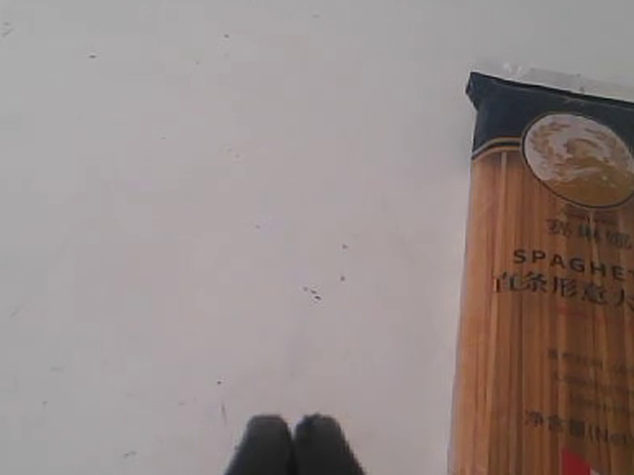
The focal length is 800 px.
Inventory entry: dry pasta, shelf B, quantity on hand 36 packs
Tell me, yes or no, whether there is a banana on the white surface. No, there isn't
How far does the point at [56, 318] lie from the point of view of this shot? Answer in a sentence. Measured from the camera, the point at [56, 318] is 30.6 cm away.
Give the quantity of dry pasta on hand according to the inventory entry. The inventory entry lists 36 packs of dry pasta on hand.
For this image, determine the depth of the point at [430, 94]. Tell me briefly. The scene depth at the point at [430, 94] is 45.9 cm.
Less than 40 cm from the camera: is that where the long spaghetti packet at pixel [579, 364] is? yes
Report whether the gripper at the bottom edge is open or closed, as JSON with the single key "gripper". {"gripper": "closed"}
Give the depth of the point at [444, 49] relative to the camera. Answer in a sentence. Relative to the camera, the point at [444, 49] sits at a depth of 49.8 cm.
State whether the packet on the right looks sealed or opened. Sealed
